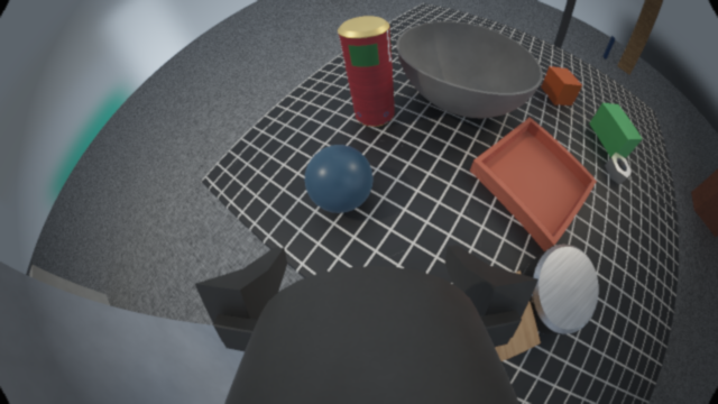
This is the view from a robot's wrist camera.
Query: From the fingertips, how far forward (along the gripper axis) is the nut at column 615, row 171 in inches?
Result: About 4.8 in along the axis.
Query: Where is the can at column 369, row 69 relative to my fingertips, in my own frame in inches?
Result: 0.2 in right, 4.4 in up and 6.6 in forward to get there.
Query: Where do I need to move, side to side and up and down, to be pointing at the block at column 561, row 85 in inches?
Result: Just 12.2 in right and 5.5 in up.
